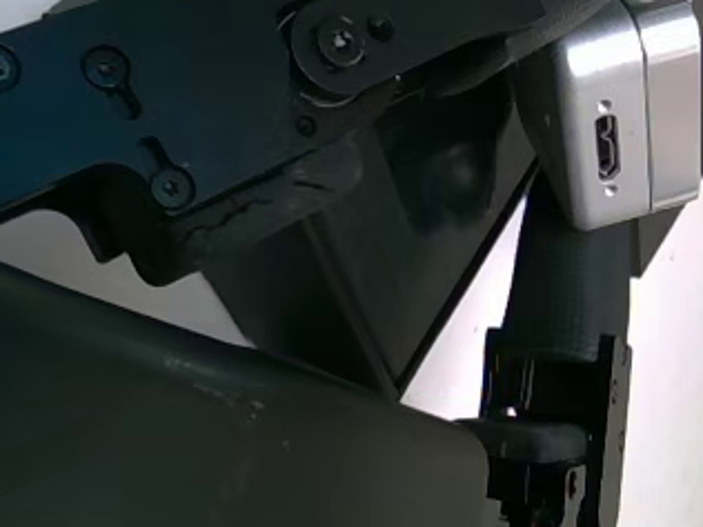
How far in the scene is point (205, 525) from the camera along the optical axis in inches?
2.72

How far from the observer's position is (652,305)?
0.45 metres

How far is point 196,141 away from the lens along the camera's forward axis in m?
0.08

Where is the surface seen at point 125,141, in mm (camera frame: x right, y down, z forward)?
(-20, -11, 78)

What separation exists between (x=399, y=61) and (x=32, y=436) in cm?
5.1

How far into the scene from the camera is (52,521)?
0.06m

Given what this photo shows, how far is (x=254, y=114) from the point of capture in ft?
0.28

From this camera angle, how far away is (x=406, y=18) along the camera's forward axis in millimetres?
90

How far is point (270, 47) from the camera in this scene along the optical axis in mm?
85

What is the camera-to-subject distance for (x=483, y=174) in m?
0.18

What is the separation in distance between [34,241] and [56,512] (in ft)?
0.31

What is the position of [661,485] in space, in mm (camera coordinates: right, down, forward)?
(194, 139, 539)

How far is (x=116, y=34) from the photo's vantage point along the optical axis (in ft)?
0.26

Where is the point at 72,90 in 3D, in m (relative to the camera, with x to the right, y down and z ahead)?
(-0.024, -0.015, 0.076)
